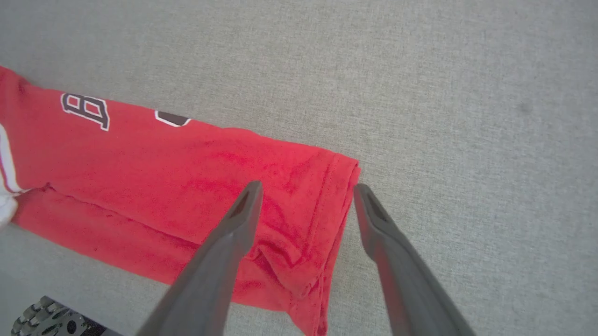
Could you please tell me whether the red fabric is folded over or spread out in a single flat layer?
The red fabric is folded over, with some wrinkles near its lower end.

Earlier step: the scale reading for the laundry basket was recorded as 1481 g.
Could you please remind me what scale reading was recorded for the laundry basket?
The recorded scale reading was 1481 g.

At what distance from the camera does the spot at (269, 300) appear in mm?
169

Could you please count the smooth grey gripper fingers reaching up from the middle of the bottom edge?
Two fingers.

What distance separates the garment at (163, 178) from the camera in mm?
196

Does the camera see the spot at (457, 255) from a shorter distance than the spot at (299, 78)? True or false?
True.

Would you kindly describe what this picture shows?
A red piece of fabric with black and white markings lies on a grey surface, with grey gripper fingers in front and a black object with light dots in the lower left corner.

